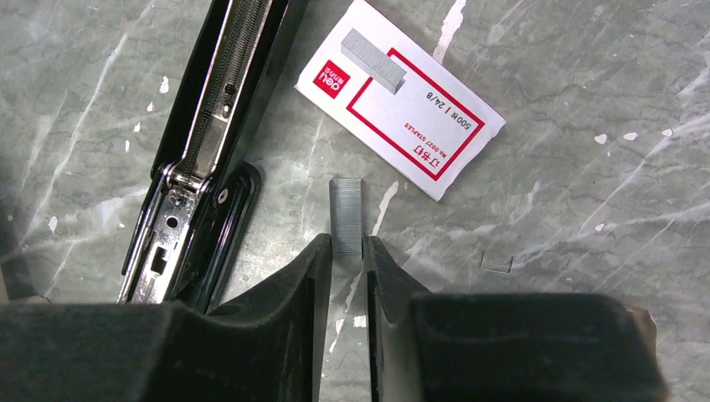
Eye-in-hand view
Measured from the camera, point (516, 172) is 143 millimeters away.
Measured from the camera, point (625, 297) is 150 millimeters away.
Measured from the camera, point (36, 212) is 160 millimeters away.
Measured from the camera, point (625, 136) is 138 millimeters away.
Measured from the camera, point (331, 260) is 155 millimeters away.
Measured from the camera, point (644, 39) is 131 millimeters away.
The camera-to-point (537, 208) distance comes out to 146 millimeters.
